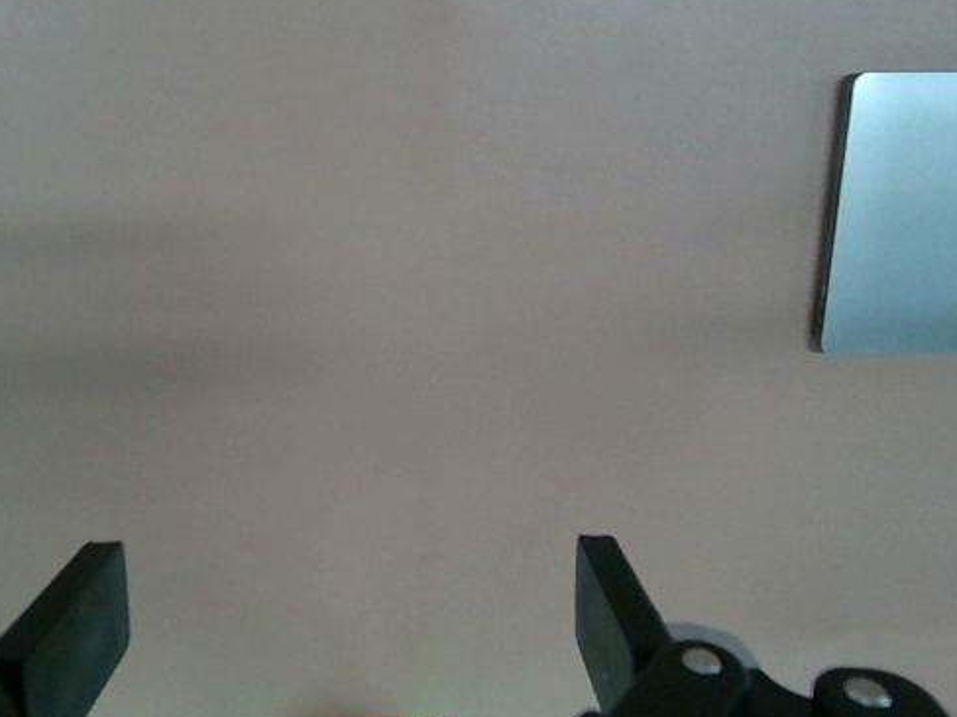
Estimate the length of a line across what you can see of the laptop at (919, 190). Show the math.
Physical size ≈ 21.0 cm
Edges: (919, 73), (919, 350)
Size in pixels = 350 − 73 = 277 px
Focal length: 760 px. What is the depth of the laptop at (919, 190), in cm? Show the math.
Distance = focal length × physical size ÷ size in pixels = 760 × 21.0 ÷ 277 = 57.6 cm
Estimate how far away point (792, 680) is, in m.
0.66
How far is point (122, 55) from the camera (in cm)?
50.9
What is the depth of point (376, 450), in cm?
58.6
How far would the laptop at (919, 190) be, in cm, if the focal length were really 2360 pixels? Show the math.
Distance = focal length × physical size ÷ size in pixels = 2360 × 21.0 ÷ 277 = 178.9 cm
